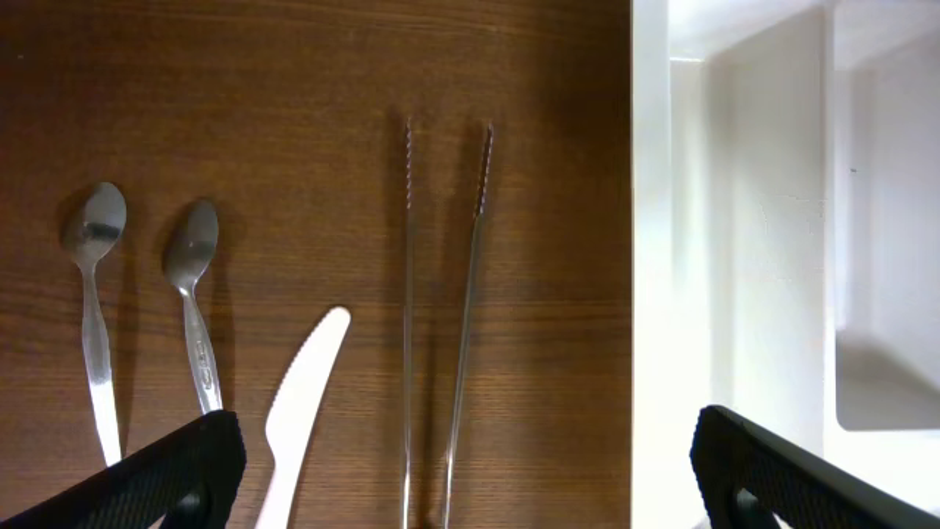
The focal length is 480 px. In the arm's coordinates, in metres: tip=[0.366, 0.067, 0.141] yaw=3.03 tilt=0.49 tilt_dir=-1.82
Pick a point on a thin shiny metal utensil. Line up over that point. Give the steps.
Thin shiny metal utensil: pixel (488, 147)
Where the gripper would land: (447, 340)
Error right in the picture ~ 0.020 m
Error up in the picture ~ 0.100 m
Picture right, in the arm's axes = (cos(yaw), sin(yaw)) = (cos(3.03), sin(3.03)) = (-0.994, 0.111)
Picture up, in the arm's axes = (-sin(yaw), cos(yaw)) = (-0.111, -0.994)
Move = error right * picture right + error up * picture up = 0.020 * (-0.994, 0.111) + 0.100 * (-0.111, -0.994) = (-0.031, -0.097) m
Goal = tip + move = (0.366, 0.067) + (-0.031, -0.097) = (0.335, -0.030) m
Length of the move = sqrt((-0.031)**2 + (-0.097)**2) = 0.102 m
Lined up already (within 0.02 m)? 0.102 >= 0.02, so no
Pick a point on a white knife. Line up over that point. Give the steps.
White knife: pixel (295, 406)
Where the gripper would land: (447, 340)
Error right in the picture ~ -0.076 m
Error up in the picture ~ -0.033 m
Picture right, in the arm's axes = (cos(yaw), sin(yaw)) = (cos(3.03), sin(3.03)) = (-0.994, 0.111)
Picture up, in the arm's axes = (-sin(yaw), cos(yaw)) = (-0.111, -0.994)
Move = error right * picture right + error up * picture up = -0.076 * (-0.994, 0.111) + (-0.033) * (-0.111, -0.994) = (0.079, 0.024) m
Goal = tip + move = (0.366, 0.067) + (0.079, 0.024) = (0.445, 0.091) m
Length of the move = sqrt(0.079**2 + 0.024**2) = 0.083 m
Lined up already (within 0.02 m)? 0.083 >= 0.02, so no
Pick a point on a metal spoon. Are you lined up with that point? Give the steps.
Metal spoon: pixel (191, 250)
Where the gripper would land: (447, 340)
Error right in the picture ~ -0.127 m
Error up in the picture ~ 0.044 m
Picture right, in the arm's axes = (cos(yaw), sin(yaw)) = (cos(3.03), sin(3.03)) = (-0.994, 0.111)
Picture up, in the arm's axes = (-sin(yaw), cos(yaw)) = (-0.111, -0.994)
Move = error right * picture right + error up * picture up = -0.127 * (-0.994, 0.111) + 0.044 * (-0.111, -0.994) = (0.121, -0.058) m
Goal = tip + move = (0.366, 0.067) + (0.121, -0.058) = (0.487, 0.009) m
Length of the move = sqrt(0.121**2 + (-0.058)**2) = 0.134 m
Lined up (within 0.02 m)? 0.134 >= 0.02, so no
